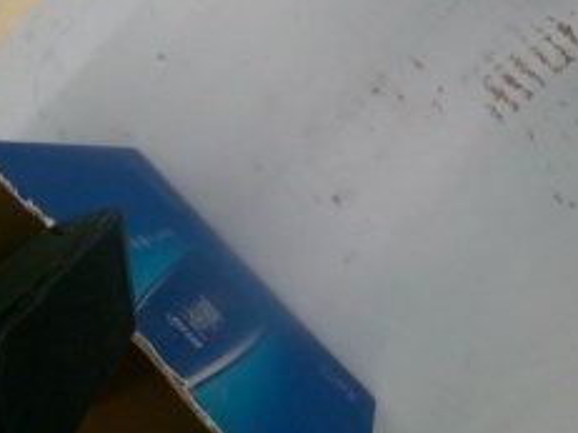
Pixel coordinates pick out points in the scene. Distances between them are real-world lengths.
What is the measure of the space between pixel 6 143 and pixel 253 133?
0.521ft

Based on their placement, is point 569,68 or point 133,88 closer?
point 569,68

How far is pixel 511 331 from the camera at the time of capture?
35.8cm

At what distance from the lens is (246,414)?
0.247 meters

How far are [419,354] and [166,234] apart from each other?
0.188m

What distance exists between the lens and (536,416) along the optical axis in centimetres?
36.3

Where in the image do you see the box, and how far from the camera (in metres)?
(203,309), 0.289 metres

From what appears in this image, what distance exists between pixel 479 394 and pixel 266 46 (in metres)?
0.277

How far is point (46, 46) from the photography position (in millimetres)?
386

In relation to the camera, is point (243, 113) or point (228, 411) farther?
point (243, 113)

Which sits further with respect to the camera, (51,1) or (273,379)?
(51,1)

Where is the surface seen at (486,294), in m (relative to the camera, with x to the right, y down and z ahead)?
(0.132, 0.052, 0.357)

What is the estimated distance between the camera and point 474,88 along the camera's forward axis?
34.1cm

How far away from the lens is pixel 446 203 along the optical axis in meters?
0.354

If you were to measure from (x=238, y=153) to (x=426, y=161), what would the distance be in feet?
0.416

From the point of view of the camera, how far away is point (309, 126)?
36.3 cm

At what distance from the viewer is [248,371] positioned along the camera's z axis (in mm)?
276

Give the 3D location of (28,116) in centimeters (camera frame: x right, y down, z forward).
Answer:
(-18.6, -7.2, 39.4)
